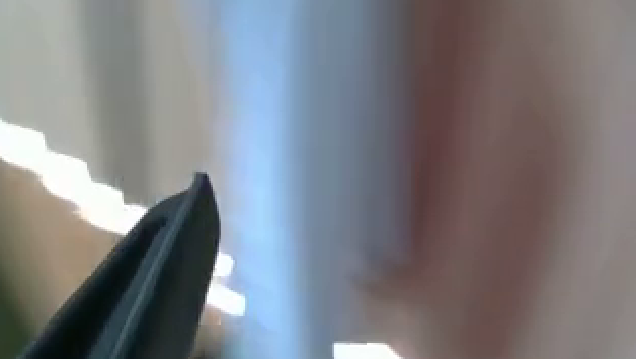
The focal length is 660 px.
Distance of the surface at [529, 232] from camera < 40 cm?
Nope
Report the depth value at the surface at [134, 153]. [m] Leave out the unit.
1.120
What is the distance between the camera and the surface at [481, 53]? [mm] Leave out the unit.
707
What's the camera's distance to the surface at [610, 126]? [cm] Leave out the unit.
66.0
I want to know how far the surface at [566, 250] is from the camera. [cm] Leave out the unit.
76.5
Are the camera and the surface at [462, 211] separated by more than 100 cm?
Nope
